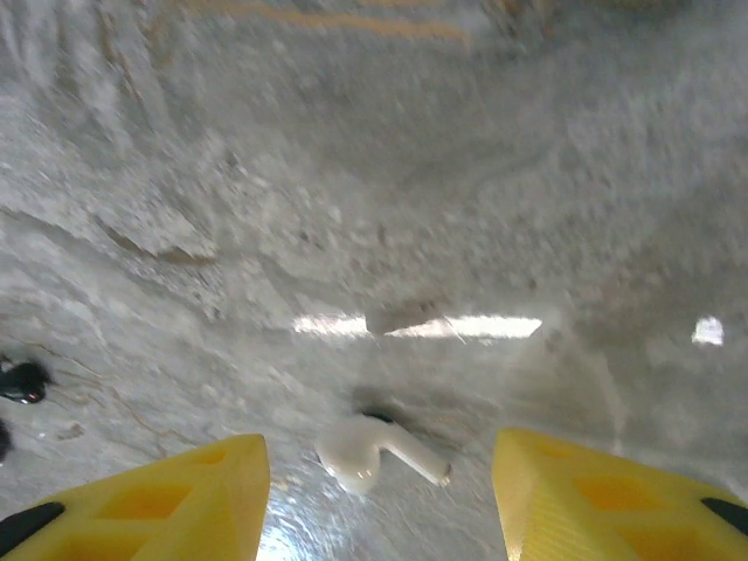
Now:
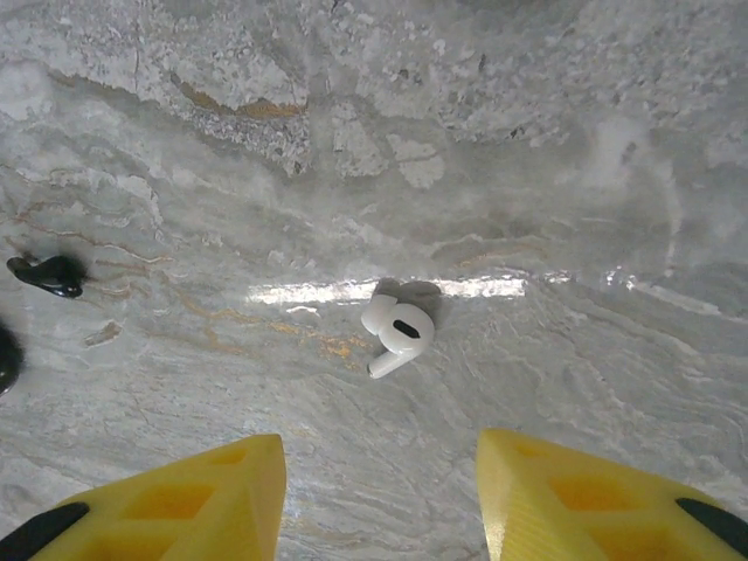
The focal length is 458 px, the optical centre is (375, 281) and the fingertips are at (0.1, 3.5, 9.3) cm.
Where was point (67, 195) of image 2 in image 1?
[26, 311]
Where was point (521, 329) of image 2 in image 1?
[458, 498]
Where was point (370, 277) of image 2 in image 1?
[298, 424]
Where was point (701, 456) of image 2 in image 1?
out of view
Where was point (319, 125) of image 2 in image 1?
[231, 277]
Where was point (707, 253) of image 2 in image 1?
[662, 457]
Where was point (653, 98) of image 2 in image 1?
[576, 288]
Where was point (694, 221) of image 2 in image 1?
[642, 421]
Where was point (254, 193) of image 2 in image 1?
[181, 330]
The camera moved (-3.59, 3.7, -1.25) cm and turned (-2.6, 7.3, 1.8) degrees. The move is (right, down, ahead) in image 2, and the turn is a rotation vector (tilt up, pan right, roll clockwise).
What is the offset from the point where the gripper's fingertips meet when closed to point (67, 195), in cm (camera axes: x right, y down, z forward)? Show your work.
Match in image 1: (26, 311)
Lens distortion: small
Corrected for the turn = (26, 311) rotated by (2.6, -7.3, -1.8) degrees = (-75, 306)
Parallax in x = -75 - 67 = -142 px
Pixels from centre = -75 - 375 = -450 px
Depth = (focal length * move right - pixels from centre * move ahead) / parallax = (458 * (-3.59) - (-450) * (-1.25)) / (-142) = (-1644.22 - 562.5) / (-142) = -2206.72 / (-142) = 15.5 cm
Right of the camera ≈ -10.6 cm
Down from the camera ≈ -2.9 cm
Offset = (right, down, depth) - fingertips = (-10.6, -2.9, 15.5) - (0.1, 3.5, 9.3) = (-10.7, -6.4, 6.2) cm
If I closed now, would that point be between the fingertips? no
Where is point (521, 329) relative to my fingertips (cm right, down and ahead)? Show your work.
Match in image 1: (458, 498)
Lens distortion: small
Corrected for the turn = (458, 498) rotated by (2.6, -7.3, -1.8) degrees = (404, 468)
Parallax in y = 468 - 329 = 139 px
Pixels from centre = 468 - 281 = 187 px
Depth = (focal length * move down - pixels from centre * move ahead) / parallax = (458 * 3.7 - 187 * (-1.25)) / 139 = (1694.6 - (-233.75)) / 139 = 1928.35 / 139 = 13.9 cm
Right of the camera = (x - centre x) * depth / focal length = (521 - 375) * 13.9 / 458 = 4.4 cm
Down from the camera = (y - centre y) * depth / focal length = (329 - 281) * 13.9 / 458 = 1.5 cm
Offset = (right, down, depth) - fingertips = (4.4, 1.5, 13.9) - (0.1, 3.5, 9.3) = (4.3, -2.0, 4.6) cm
If I closed now, would that point be between the fingertips? no
